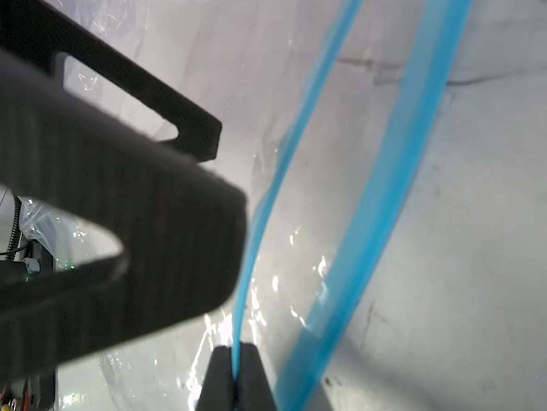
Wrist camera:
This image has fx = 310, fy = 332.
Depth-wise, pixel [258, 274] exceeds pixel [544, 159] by 43 mm.
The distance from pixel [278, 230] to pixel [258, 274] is 17 mm.
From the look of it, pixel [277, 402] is 105 mm from the camera.
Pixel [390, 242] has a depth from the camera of 93 mm.
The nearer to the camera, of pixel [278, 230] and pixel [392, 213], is pixel [392, 213].
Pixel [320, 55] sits 119 mm from the camera.
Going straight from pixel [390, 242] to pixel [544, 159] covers 37 mm.
